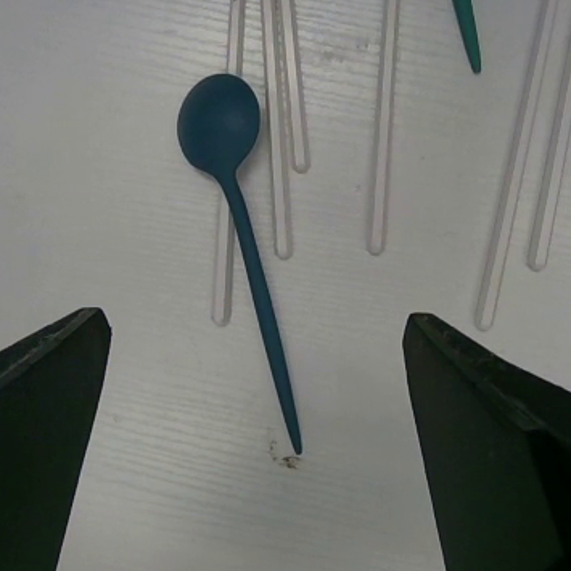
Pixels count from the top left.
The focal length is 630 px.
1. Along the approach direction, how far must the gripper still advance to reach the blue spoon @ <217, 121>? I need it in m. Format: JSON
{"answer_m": 0.131}
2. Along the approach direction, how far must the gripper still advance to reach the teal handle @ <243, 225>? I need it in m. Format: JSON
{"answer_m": 0.105}
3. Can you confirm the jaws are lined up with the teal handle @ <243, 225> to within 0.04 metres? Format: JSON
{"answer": false}
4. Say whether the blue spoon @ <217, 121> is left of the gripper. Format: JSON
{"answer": true}
